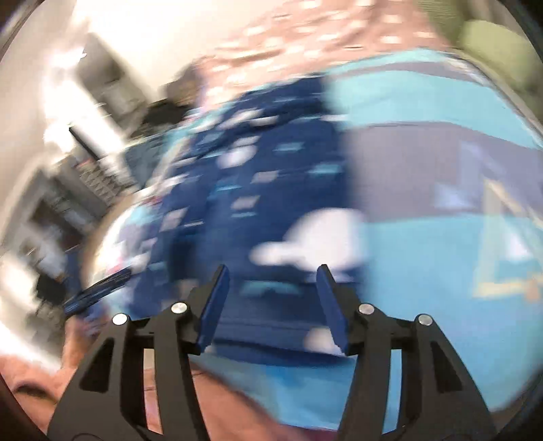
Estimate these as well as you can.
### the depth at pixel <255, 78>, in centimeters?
91 cm

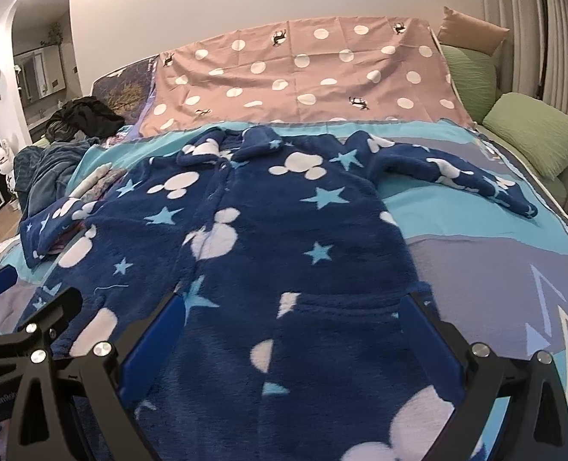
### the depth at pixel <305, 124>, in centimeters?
80 cm

